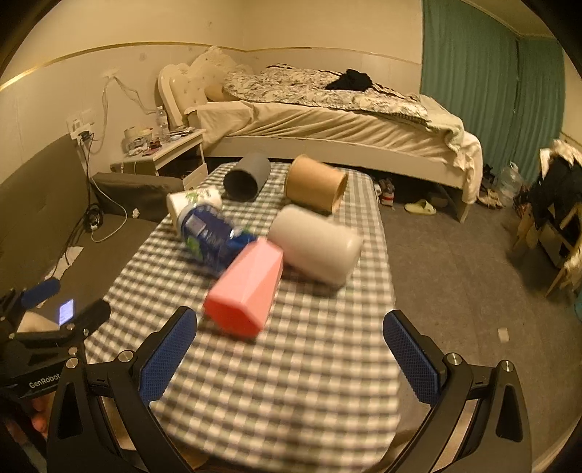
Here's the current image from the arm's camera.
Q1. Find the depth of the tan cup at (314,184). Give it in inches. Tell me briefly.
A1. Approximately 13.9 inches.

Q2. What's the camera depth reading for the white cup at (322,248) in inches? Tell me briefly.
A2. Approximately 9.5 inches.

Q3. Grasp planning: width of the white cup at (322,248) in inches? Tell me briefly.
A3. Probably around 2.7 inches.

Q4. how long the white cup at (322,248) in real life
Give it in inches. Answer in a sentence.
A4. It comes to about 4.2 inches.

